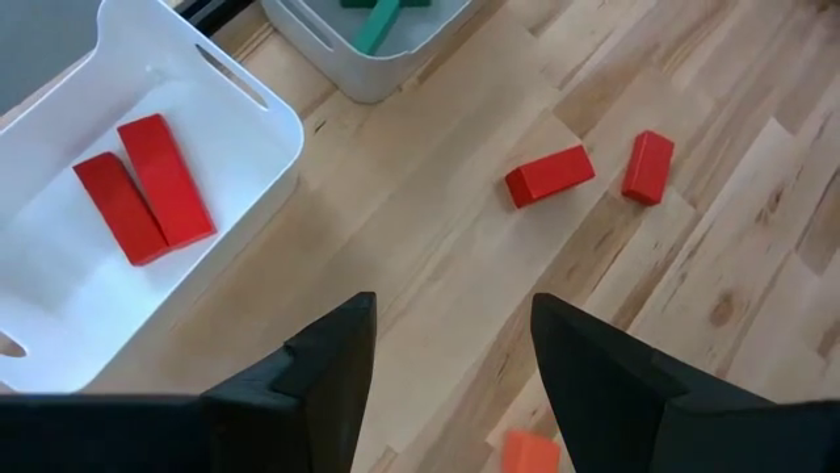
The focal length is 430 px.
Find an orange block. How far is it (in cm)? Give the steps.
Location: (532, 452)
Opposite edges: (503, 451), (559, 451)
Apparent size = 559 − 503 = 56 px
Physical size ≈ 4.2 cm
Distance from the camera = focal length × physical size / apparent size = 430 × 4.2 / 56 = 32.2 cm
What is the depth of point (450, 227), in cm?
34.1
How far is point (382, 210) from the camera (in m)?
0.331
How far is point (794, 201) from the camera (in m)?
0.417
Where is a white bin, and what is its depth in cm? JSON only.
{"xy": [80, 300], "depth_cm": 27.9}
